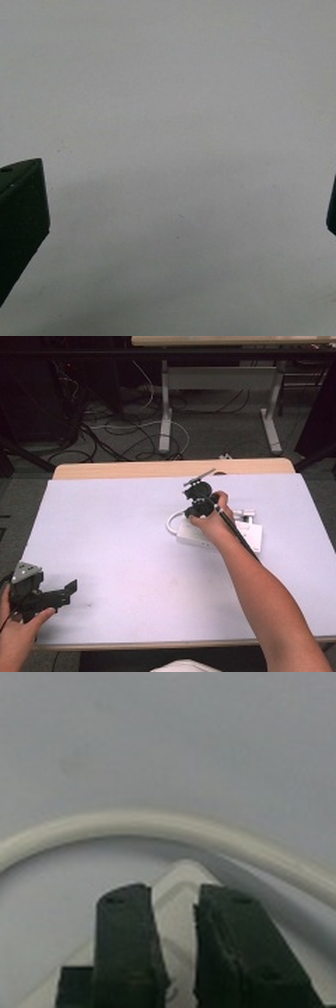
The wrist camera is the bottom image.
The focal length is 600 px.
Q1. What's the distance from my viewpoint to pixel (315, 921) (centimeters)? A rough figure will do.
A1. Maybe 15 cm.

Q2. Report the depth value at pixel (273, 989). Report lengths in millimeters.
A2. I'd say 73 mm.

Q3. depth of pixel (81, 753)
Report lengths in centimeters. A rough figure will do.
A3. Close to 17 cm.

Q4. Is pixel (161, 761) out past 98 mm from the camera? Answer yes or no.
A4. Yes

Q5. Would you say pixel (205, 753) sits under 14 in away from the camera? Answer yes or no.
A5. Yes

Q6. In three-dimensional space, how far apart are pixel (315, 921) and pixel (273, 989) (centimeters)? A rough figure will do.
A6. That's roughly 8 cm.

